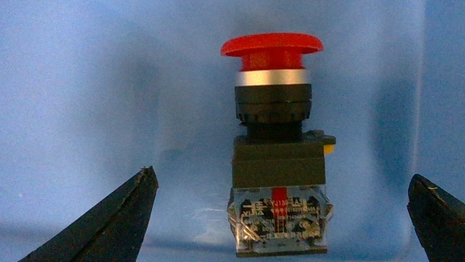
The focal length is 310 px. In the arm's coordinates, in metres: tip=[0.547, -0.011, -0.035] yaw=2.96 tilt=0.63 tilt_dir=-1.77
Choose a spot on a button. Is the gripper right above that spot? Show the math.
Button: at (275, 149)
Where the gripper would land: (275, 170)
Offset right in the picture ≈ 0.000 m
Offset up in the picture ≈ 0.006 m
Picture right, in the arm's axes = (cos(yaw), sin(yaw)) = (cos(2.96), sin(2.96)) = (-0.984, 0.181)
Picture up, in the arm's axes = (-sin(yaw), cos(yaw)) = (-0.181, -0.984)
Move = offset right · picture right + offset up · picture up = 0.000 · (-0.984, 0.181) + 0.006 · (-0.181, -0.984) = (-0.001, -0.006) m
Goal = tip + move = (0.547, -0.011) + (-0.001, -0.006) = (0.546, -0.017) m
Length of the move = √((-0.001)² + (-0.006)²) = 0.006 m
Lined up (within 0.02 m)? 0.006 < 0.02, so yes
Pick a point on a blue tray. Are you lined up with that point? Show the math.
Blue tray: at (116, 31)
Where the gripper would land: (275, 170)
Offset right in the picture ≈ -0.070 m
Offset up in the picture ≈ 0.057 m
Picture right, in the arm's axes = (cos(yaw), sin(yaw)) = (cos(2.96), sin(2.96)) = (-0.984, 0.181)
Picture up, in the arm's axes = (-sin(yaw), cos(yaw)) = (-0.181, -0.984)
Move = offset right · picture right + offset up · picture up = -0.070 · (-0.984, 0.181) + 0.057 · (-0.181, -0.984) = (0.059, -0.069) m
Goal = tip + move = (0.547, -0.011) + (0.059, -0.069) = (0.606, -0.080) m
Length of the move = √(0.059² + (-0.069)²) = 0.091 m
Lined up (within 0.02 m)? 0.091 ≥ 0.02, so no
